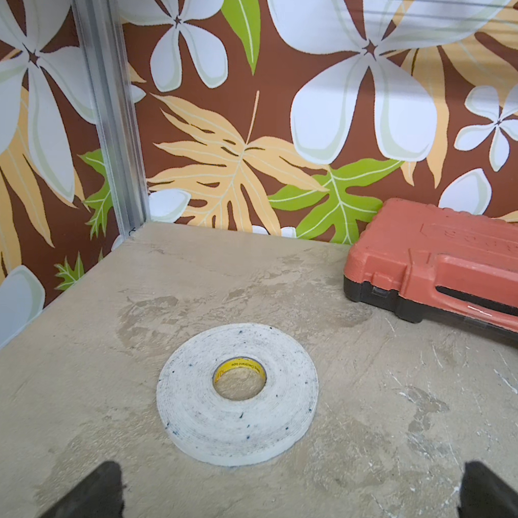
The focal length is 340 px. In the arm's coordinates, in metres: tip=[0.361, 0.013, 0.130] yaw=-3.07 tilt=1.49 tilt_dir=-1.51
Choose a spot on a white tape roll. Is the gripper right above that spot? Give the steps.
White tape roll: at (237, 391)
Spot straight below the gripper: below the image
Offset right in the image ~ -0.031 m
Offset up in the image ~ 0.132 m
Image right, in the arm's axes = (cos(yaw), sin(yaw)) = (cos(-3.07), sin(-3.07)) = (-0.997, -0.072)
Image up, in the arm's axes = (-sin(yaw), cos(yaw)) = (0.072, -0.997)
Move = offset right * image right + offset up * image up = -0.031 * (-0.997, -0.072) + 0.132 * (0.072, -0.997) = (0.040, -0.129) m
New position = tip + move = (0.361, 0.013) + (0.040, -0.129) = (0.401, -0.116) m
Distance to move = sqrt(0.040**2 + (-0.129)**2) = 0.135 m
Lined up (within 0.02 m)? 0.135 >= 0.02, so no
